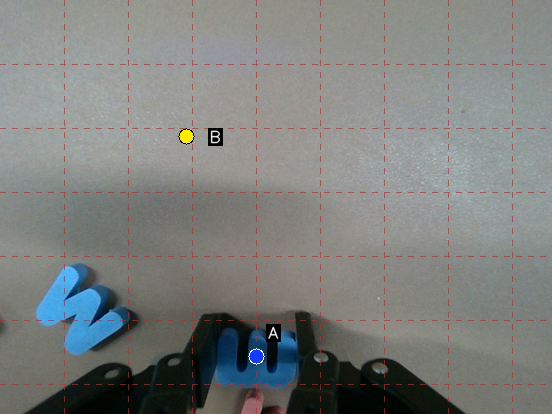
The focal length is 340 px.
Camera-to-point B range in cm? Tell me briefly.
15.6 centimetres.

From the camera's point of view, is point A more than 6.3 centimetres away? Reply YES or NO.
YES

